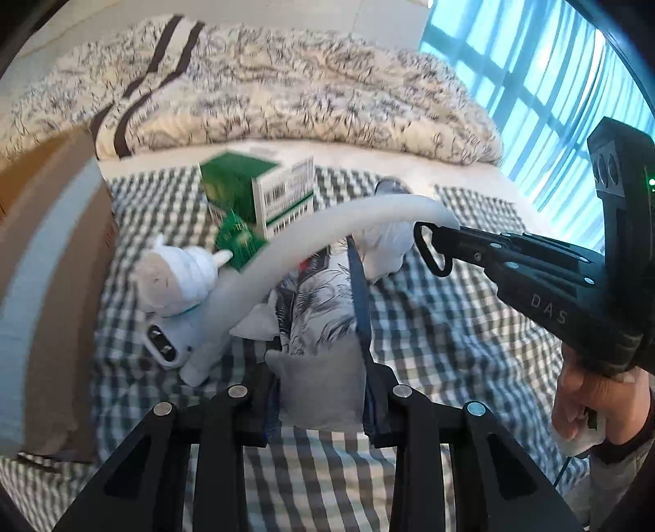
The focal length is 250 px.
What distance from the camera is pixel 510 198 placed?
0.445 m

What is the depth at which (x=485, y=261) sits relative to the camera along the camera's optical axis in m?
0.120

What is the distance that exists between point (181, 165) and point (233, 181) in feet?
0.759

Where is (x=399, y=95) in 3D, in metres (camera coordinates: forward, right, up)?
(0.464, 0.196, 0.447)

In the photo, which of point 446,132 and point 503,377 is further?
point 446,132

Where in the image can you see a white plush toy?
(176, 278)

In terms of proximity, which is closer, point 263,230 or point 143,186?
point 263,230

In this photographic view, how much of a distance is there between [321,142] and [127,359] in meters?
0.458

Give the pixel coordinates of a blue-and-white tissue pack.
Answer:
(324, 315)

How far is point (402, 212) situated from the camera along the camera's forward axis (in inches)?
4.90

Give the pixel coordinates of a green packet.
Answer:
(238,242)

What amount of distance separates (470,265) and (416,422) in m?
0.277

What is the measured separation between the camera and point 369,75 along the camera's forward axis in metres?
0.482

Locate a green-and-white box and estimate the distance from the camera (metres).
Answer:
(262, 192), 0.193 metres

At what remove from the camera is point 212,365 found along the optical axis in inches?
6.42

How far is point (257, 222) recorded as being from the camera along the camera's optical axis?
21.4 cm

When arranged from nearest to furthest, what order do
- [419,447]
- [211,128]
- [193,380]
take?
[419,447] < [193,380] < [211,128]

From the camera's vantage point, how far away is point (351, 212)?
4.74 inches

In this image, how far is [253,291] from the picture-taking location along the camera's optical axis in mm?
119

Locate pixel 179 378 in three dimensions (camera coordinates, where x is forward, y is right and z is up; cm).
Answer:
(16.4, -10.7, -7.6)
